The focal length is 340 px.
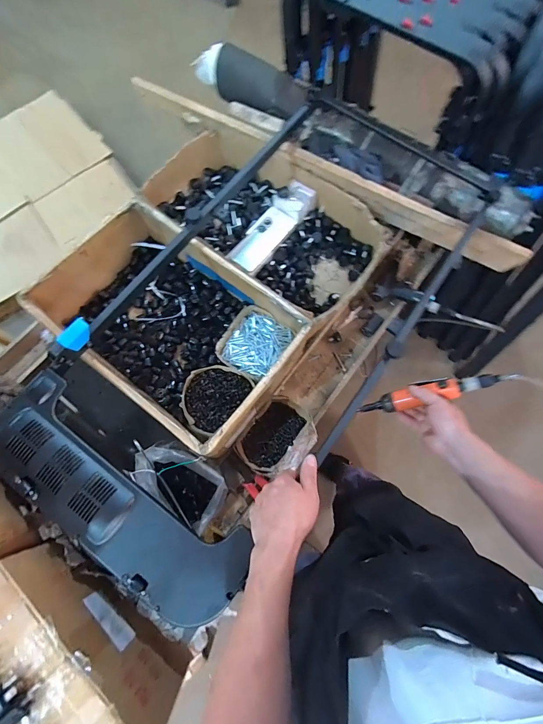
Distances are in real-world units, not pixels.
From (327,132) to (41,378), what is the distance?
853mm

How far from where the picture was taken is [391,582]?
1.203ft

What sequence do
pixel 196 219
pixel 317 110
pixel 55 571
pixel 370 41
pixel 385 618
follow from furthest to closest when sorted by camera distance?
pixel 370 41 > pixel 317 110 > pixel 196 219 > pixel 55 571 > pixel 385 618

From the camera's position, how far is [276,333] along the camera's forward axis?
30.80 inches

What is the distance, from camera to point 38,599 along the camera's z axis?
1.571 ft

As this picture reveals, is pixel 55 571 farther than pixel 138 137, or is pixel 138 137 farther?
pixel 138 137

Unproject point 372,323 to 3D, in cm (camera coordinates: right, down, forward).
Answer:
(28.2, -10.9, 93.8)

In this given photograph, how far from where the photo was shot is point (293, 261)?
0.878 meters

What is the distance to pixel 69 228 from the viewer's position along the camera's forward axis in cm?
159.2

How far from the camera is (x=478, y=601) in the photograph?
0.287m

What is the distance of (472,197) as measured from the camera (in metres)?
0.791

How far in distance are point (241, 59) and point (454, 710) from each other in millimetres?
1263

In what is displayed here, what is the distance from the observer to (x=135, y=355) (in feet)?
2.697

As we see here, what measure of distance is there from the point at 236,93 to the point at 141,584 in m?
1.180

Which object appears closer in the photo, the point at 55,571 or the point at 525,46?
the point at 55,571

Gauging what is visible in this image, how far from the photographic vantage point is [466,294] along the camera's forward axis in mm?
1211

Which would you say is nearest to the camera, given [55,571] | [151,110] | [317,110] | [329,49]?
[55,571]

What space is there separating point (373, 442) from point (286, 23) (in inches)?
53.33

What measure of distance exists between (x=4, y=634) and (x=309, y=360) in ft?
2.442

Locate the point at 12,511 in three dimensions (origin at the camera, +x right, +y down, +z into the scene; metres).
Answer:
(-0.449, 0.259, 0.580)

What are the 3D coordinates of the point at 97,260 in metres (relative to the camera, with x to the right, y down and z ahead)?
(-0.411, -0.239, 0.790)

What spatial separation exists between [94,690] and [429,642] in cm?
44.9

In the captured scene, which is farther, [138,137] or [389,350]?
[138,137]
